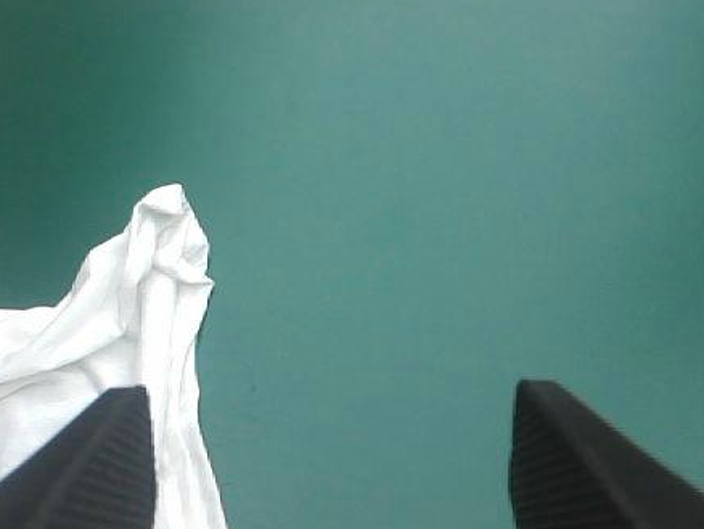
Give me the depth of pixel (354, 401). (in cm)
About 45.6 cm.
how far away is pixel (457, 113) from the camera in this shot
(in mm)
Close to 571 mm.
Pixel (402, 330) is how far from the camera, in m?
0.481 m, roughly.
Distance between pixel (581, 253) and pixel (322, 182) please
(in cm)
The distance is about 17.4 cm.
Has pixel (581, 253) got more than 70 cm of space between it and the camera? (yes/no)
no
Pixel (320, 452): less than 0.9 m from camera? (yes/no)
yes
